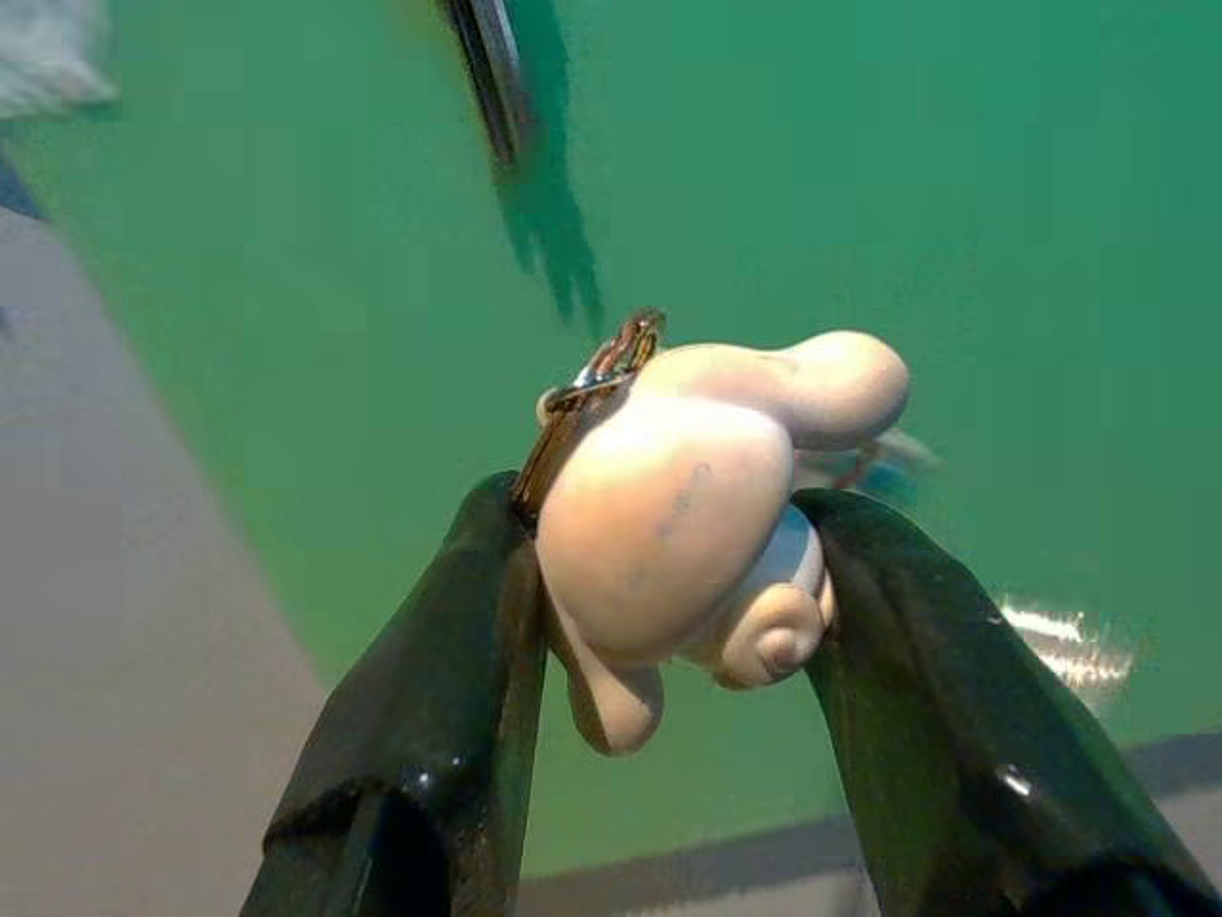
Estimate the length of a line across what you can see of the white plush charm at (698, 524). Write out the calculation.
Real span ≈ 4.7 cm
Opposite edges: (622, 751), (757, 349)
Apparent span = √((757 − 622)² + (751 − 349)²) = 424 px
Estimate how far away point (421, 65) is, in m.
0.14
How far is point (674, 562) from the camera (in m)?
0.07
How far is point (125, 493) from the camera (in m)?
0.18
